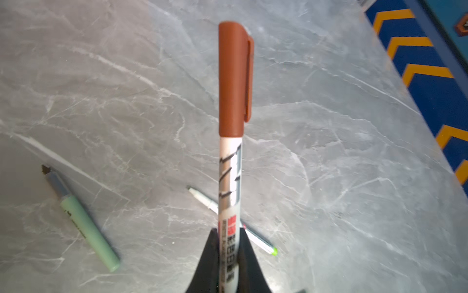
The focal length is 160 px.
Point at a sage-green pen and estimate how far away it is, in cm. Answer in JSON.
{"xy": [86, 223], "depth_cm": 16.0}
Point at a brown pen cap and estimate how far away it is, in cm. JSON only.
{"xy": [232, 76], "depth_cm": 6.3}
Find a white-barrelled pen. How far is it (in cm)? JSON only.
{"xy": [230, 182], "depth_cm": 7.0}
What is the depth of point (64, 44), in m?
0.208
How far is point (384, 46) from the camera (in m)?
0.468
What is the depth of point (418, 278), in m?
0.255
